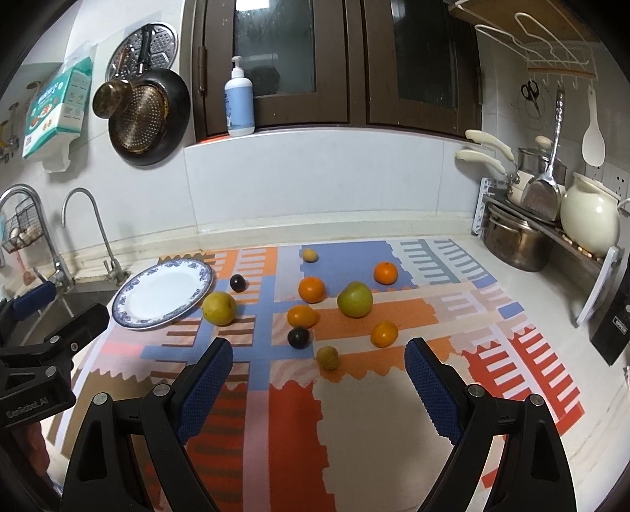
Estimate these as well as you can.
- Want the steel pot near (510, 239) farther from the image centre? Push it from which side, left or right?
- Left
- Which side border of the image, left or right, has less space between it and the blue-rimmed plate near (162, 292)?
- Left
